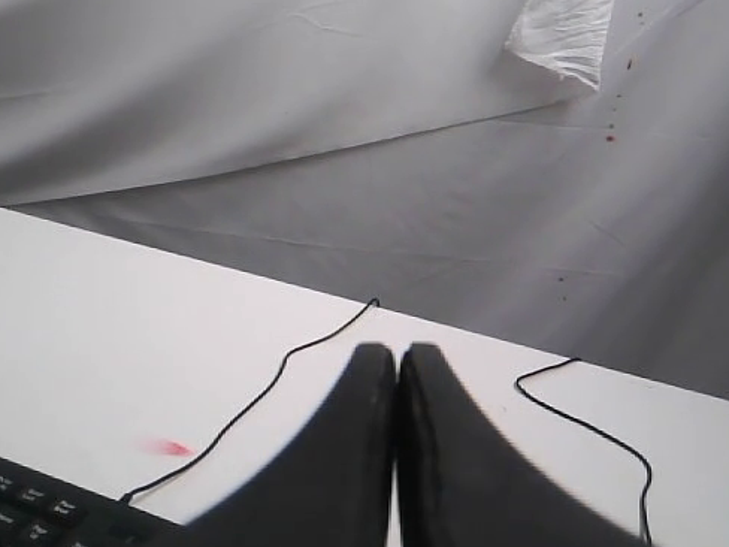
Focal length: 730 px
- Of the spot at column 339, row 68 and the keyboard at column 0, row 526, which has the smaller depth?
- The keyboard at column 0, row 526 is nearer.
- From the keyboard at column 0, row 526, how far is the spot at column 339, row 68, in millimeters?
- roughly 877 mm
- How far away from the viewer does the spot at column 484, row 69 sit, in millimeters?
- Roughly 1083 mm from the viewpoint.
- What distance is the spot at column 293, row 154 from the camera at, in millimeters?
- It's 1180 mm away.
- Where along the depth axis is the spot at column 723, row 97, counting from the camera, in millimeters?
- 1042 mm or so.
